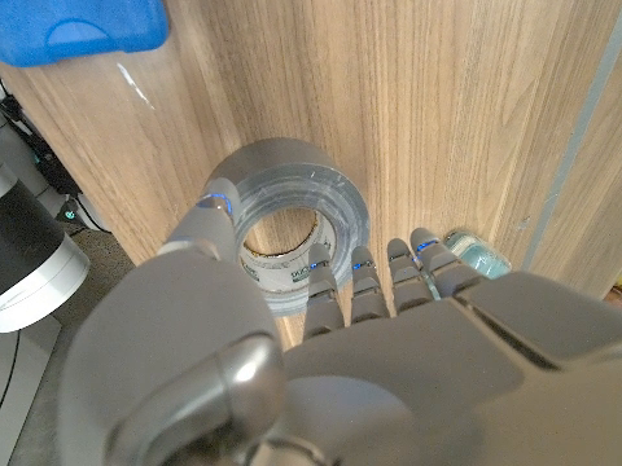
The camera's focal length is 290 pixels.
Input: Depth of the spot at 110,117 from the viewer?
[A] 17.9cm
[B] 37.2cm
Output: [A] 17.9cm
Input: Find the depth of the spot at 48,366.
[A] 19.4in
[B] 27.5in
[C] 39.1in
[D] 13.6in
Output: [C] 39.1in
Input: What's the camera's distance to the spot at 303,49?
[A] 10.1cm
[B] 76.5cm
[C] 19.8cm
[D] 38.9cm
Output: [C] 19.8cm
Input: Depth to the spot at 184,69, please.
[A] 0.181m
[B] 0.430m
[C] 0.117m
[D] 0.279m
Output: [A] 0.181m
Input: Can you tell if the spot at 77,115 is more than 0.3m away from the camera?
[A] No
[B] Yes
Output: [A] No
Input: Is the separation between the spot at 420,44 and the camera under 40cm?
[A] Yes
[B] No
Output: [A] Yes
